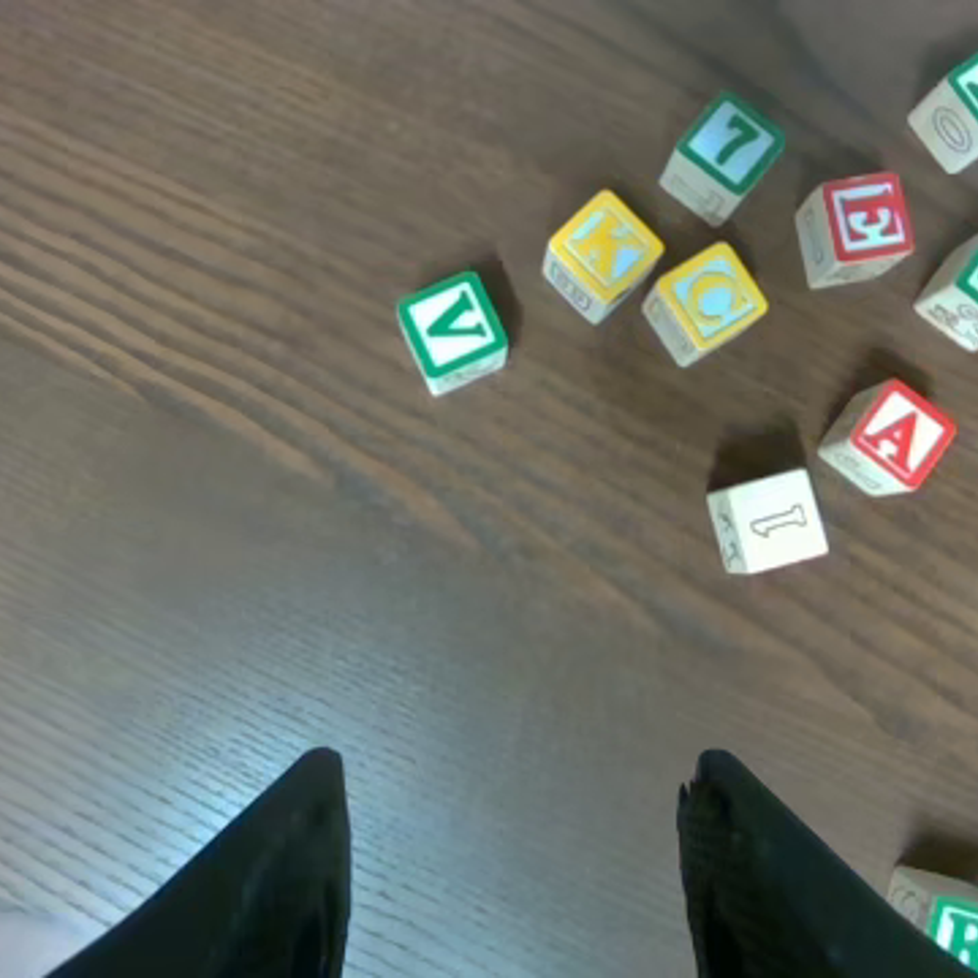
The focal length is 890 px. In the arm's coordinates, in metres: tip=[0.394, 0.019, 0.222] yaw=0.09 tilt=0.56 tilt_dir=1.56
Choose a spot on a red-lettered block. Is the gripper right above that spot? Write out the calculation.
Red-lettered block: pixel (886, 444)
Where the gripper would land: (466, 646)
Gap right in the picture ≈ 0.143 m
Gap up in the picture ≈ 0.071 m
Picture right, in the arm's axes = (cos(yaw), sin(yaw)) = (cos(0.09), sin(0.09)) = (0.996, 0.090)
Picture up, in the arm's axes = (-sin(yaw), cos(yaw)) = (-0.090, 0.996)
Move = gap right × picture right + gap up × picture up = 0.143 × (0.996, 0.090) + 0.071 × (-0.090, 0.996) = (0.136, 0.084) m
Goal = tip + move = (0.394, 0.019) + (0.136, 0.084) = (0.530, 0.103) m
Length of the move = √(0.136² + 0.084²) = 0.160 m
Lined up (within 0.02 m)? 0.160 ≥ 0.02, so no
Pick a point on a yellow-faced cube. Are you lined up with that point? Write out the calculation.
Yellow-faced cube: pixel (704, 308)
Where the gripper would land: (466, 646)
Gap right in the picture ≈ 0.080 m
Gap up in the picture ≈ 0.118 m
Picture right, in the arm's axes = (cos(yaw), sin(yaw)) = (cos(0.09), sin(0.09)) = (0.996, 0.090)
Picture up, in the arm's axes = (-sin(yaw), cos(yaw)) = (-0.090, 0.996)
Move = gap right × picture right + gap up × picture up = 0.080 × (0.996, 0.090) + 0.118 × (-0.090, 0.996) = (0.069, 0.125) m
Goal = tip + move = (0.394, 0.019) + (0.069, 0.125) = (0.463, 0.144) m
Length of the move = √(0.069² + 0.125²) = 0.143 m
Lined up (within 0.02 m)? 0.143 ≥ 0.02, so no
